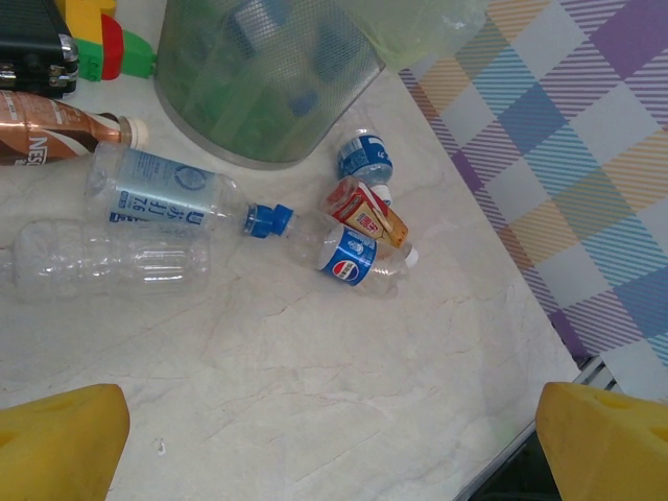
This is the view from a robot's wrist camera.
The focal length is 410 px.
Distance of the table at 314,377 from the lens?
0.391m, roughly.
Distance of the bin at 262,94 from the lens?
0.398m, roughly.
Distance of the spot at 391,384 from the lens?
0.433m, roughly.
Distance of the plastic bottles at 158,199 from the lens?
0.335m, roughly.
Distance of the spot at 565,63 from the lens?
0.649m, roughly.
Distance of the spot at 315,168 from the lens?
0.534m, roughly.
